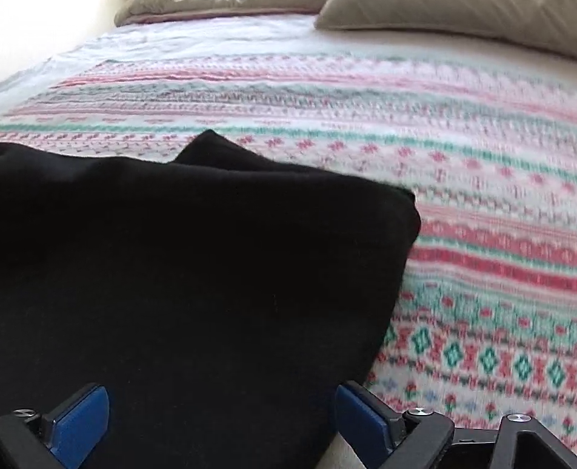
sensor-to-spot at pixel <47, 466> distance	6.2 centimetres
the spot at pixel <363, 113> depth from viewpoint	44.3 centimetres
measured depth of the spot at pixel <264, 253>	20.8 centimetres
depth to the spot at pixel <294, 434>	13.9 centimetres
